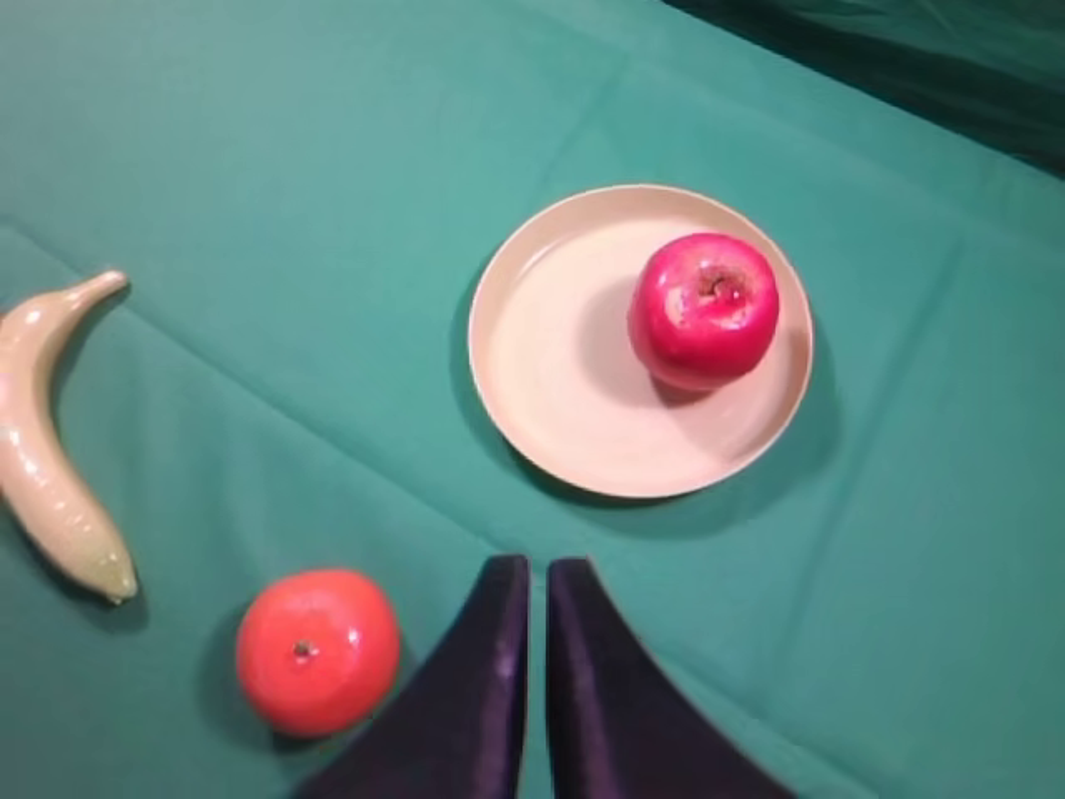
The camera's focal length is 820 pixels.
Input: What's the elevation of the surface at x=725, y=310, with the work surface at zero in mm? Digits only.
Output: 73
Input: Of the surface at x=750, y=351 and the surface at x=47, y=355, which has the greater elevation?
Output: surface at x=750, y=351
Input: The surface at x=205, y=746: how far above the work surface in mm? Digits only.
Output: 0
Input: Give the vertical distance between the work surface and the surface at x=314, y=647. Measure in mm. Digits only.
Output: 58
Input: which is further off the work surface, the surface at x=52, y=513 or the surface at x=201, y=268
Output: surface at x=52, y=513
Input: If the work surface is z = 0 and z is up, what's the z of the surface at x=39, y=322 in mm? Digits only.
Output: 23
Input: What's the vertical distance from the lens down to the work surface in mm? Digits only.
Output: 436
